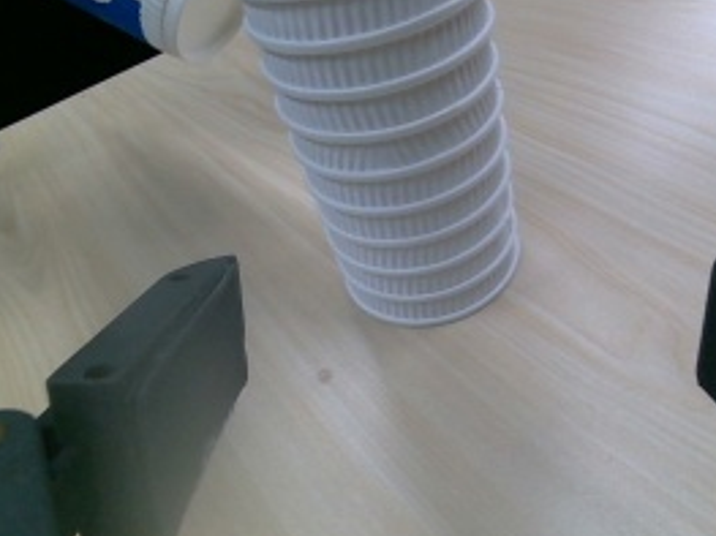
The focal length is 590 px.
- the surface at 61,259 distance from lens: 34.5 cm
- lens-to-surface at 42,344 distance: 29.7 cm
- range to the surface at 597,93: 32.4 cm
